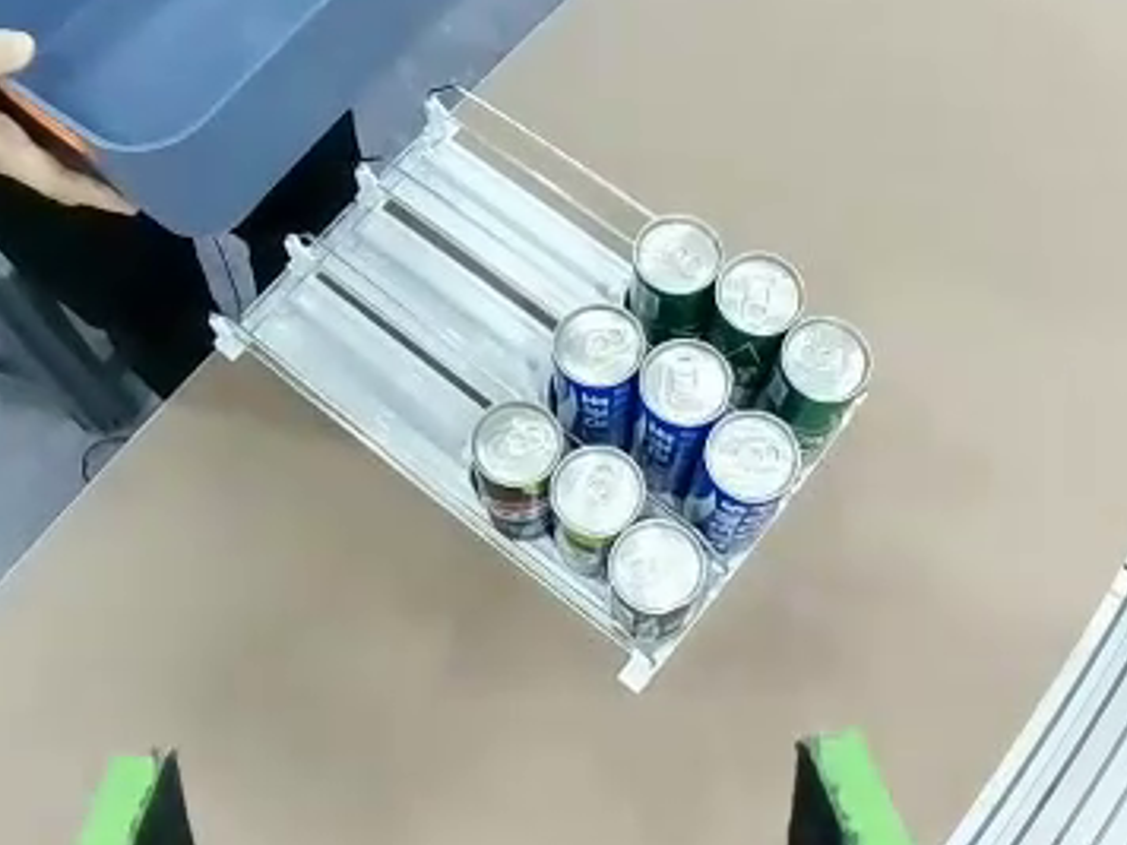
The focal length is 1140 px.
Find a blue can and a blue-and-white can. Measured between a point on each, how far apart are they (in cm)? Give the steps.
Blue can: pixel (688, 378), depth ≈ 61.5 cm
Blue-and-white can: pixel (751, 457), depth ≈ 59.7 cm
Difference across the image ≈ 5.3 cm
Depth difference = 61.5 - 59.7 = 1.8 cm
Distance = sqrt(difference across the image^2 + depth difference^2) = sqrt(5.3^2 + 1.8^2) = 5.6 cm
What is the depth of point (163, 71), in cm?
59.5
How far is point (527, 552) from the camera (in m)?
0.725
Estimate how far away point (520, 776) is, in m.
0.684
